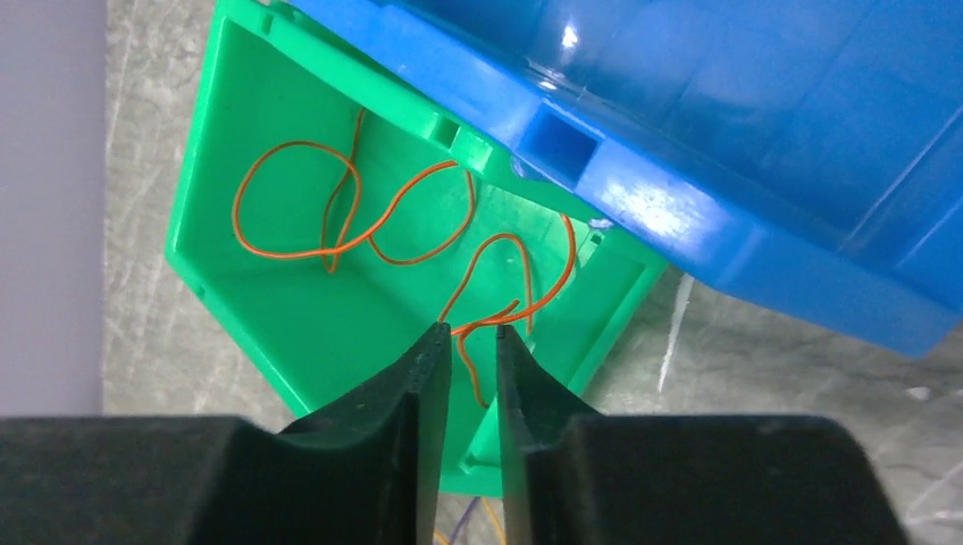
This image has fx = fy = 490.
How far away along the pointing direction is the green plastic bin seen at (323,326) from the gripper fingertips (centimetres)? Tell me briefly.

The green plastic bin: 3.6 cm.

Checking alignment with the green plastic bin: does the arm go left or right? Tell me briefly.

Hmm, left.

